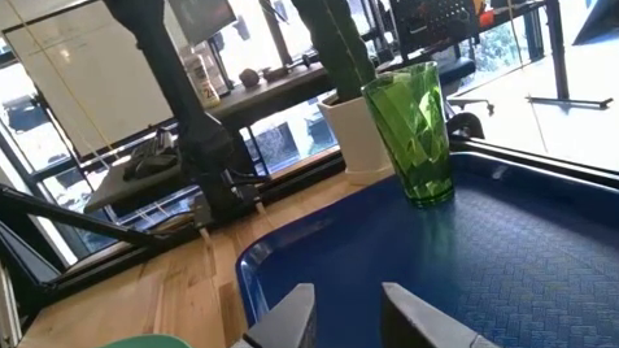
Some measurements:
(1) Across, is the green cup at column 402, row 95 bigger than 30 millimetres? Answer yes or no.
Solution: yes
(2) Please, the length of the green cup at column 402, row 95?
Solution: 6.6 inches
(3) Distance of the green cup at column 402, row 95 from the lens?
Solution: 18.9 inches
